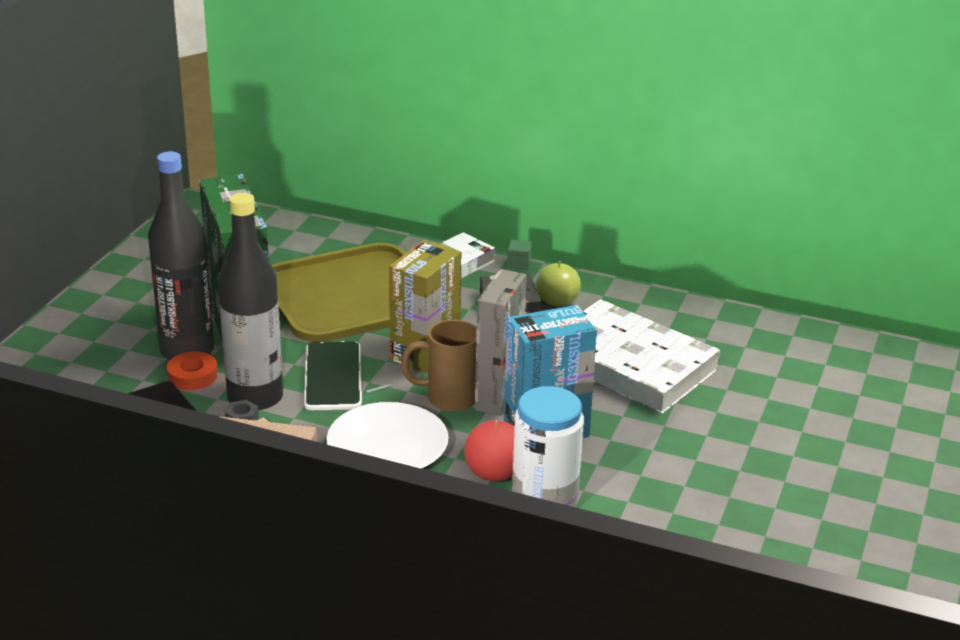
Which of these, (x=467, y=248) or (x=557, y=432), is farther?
(x=467, y=248)

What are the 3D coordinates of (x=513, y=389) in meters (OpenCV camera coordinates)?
(0.043, 0.090, 2.006)

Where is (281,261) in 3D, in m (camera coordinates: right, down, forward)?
(-0.309, -0.091, 2.423)

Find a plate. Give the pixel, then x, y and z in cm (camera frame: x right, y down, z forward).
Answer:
[391,433], at (-11.6, 14.9, 204.1)

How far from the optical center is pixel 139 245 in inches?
96.70

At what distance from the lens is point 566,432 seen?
1.84 metres

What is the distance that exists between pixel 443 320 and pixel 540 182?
1.491 feet

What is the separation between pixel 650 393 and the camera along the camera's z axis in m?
2.10

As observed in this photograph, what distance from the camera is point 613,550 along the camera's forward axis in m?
1.14

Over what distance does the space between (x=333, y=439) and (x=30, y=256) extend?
57.1 centimetres

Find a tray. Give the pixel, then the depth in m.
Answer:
[336,292], 2.342 m

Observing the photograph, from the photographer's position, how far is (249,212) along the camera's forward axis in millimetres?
1955

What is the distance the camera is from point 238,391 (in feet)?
6.80

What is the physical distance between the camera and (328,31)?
2533 mm

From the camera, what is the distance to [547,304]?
2.33m

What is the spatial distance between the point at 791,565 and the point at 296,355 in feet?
3.94

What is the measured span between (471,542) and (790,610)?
0.24 meters

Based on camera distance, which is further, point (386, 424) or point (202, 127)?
point (202, 127)

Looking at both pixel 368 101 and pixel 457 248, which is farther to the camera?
pixel 368 101
